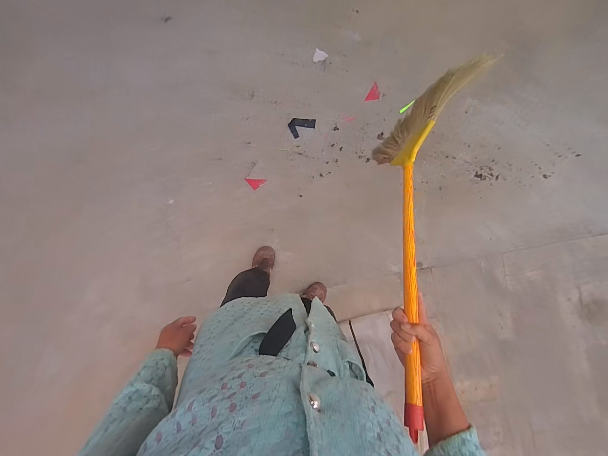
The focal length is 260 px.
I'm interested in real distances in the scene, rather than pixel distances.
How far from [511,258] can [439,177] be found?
532 mm

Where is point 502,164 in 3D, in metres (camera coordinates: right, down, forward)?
(0.972, -0.316, 1.271)

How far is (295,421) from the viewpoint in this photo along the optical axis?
211 millimetres

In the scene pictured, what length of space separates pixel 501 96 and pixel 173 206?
161.2 cm

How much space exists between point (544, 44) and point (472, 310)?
50.45 inches

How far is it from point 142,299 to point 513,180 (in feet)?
6.001

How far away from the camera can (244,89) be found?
1160 mm

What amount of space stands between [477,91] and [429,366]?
1.321m

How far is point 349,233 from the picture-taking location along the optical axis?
1.206 meters

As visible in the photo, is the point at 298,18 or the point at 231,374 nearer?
the point at 231,374

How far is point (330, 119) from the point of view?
1.200m

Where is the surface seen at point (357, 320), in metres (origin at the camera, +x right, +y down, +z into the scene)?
(0.246, 0.430, 1.201)

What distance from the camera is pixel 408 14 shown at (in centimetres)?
122.5

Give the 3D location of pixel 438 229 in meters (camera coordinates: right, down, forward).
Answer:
(0.626, 0.007, 1.210)

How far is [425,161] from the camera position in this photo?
1.231m

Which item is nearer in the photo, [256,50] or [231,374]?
[231,374]

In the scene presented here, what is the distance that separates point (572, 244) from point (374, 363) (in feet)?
3.739

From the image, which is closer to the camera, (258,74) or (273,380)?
(273,380)

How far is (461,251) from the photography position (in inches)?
49.14

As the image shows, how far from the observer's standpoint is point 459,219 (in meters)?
1.251

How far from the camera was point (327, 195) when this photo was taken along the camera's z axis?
1204mm
